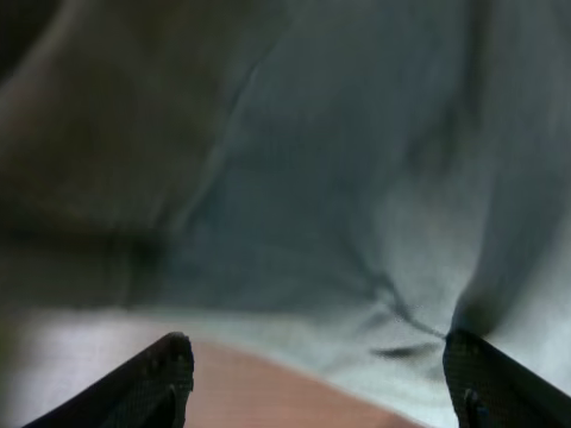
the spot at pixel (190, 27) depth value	8.4 cm
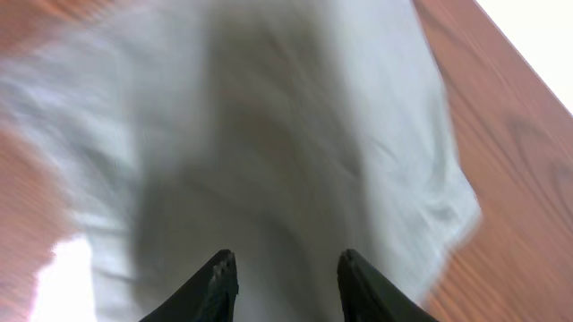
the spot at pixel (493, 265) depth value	31.5 cm
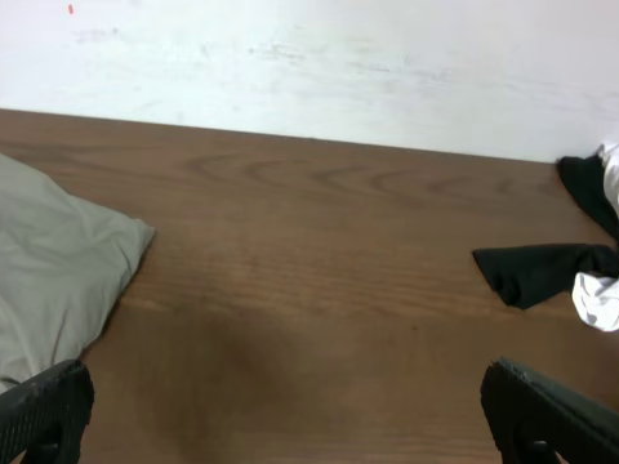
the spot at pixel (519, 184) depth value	77.2 cm
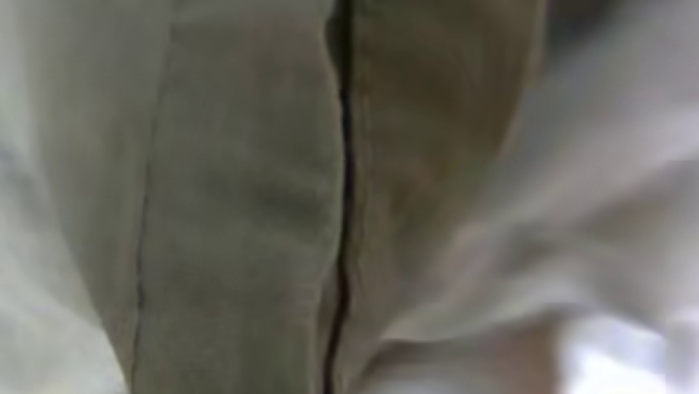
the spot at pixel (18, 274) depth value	20.1 cm
